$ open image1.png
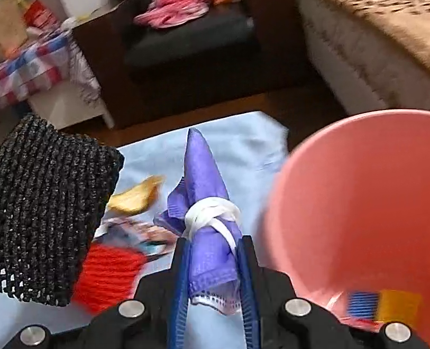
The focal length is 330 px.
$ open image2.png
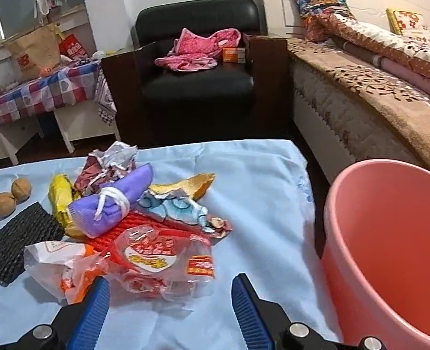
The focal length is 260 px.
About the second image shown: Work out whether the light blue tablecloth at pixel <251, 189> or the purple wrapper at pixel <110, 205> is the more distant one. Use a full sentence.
Comparing the light blue tablecloth at pixel <251, 189> with the purple wrapper at pixel <110, 205>, the object at greater depth is the light blue tablecloth.
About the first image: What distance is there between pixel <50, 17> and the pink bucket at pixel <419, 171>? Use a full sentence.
A straight line from pixel <50, 17> to the pink bucket at pixel <419, 171> would be 88.0 inches long.
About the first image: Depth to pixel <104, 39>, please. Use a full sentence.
From the look of it, pixel <104, 39> is 47.9 inches from the camera.
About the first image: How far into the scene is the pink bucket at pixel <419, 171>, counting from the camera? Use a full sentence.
The range from the camera to the pink bucket at pixel <419, 171> is 10.9 inches.
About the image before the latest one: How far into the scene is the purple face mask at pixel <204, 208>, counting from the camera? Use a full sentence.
Looking through the camera, the purple face mask at pixel <204, 208> is about 5.2 inches away.
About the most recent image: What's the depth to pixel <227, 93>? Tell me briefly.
Pixel <227, 93> sits 49.2 inches from the camera.
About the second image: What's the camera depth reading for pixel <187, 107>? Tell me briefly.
The distance from the camera to pixel <187, 107> is 51.1 inches.
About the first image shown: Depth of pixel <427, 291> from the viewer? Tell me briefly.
Pixel <427, 291> is at a depth of 11.9 inches.
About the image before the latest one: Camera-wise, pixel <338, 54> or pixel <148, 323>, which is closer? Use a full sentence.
Comparing pixel <338, 54> and pixel <148, 323>, the smaller distance from the camera belongs to pixel <148, 323>.
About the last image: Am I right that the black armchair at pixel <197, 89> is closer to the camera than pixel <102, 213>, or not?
no
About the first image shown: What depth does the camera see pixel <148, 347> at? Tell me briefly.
Pixel <148, 347> is at a depth of 2.7 inches.
